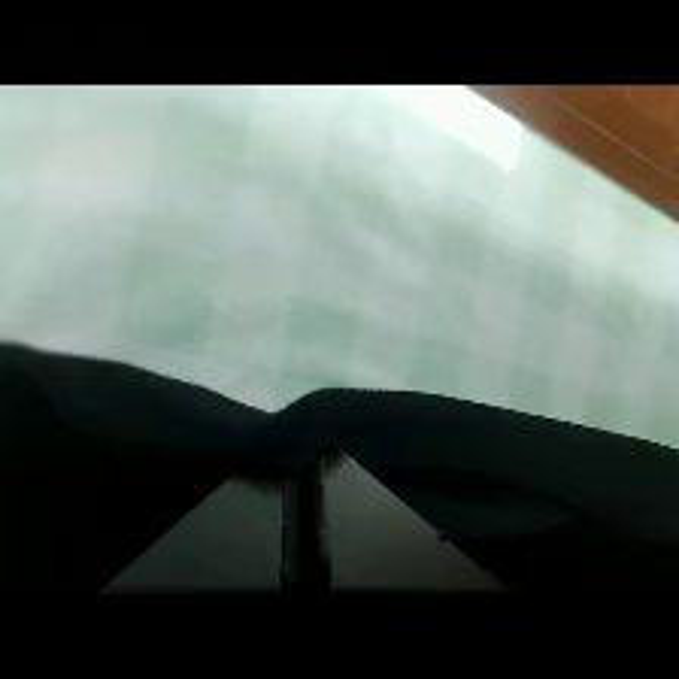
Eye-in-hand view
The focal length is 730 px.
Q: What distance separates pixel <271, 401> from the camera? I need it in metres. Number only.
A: 0.331
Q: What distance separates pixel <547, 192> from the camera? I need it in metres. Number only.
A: 0.442
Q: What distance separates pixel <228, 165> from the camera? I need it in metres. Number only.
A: 0.320
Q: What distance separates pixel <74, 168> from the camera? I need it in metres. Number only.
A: 0.281
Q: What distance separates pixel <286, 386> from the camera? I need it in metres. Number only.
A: 0.334
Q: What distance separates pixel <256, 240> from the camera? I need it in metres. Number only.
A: 0.328
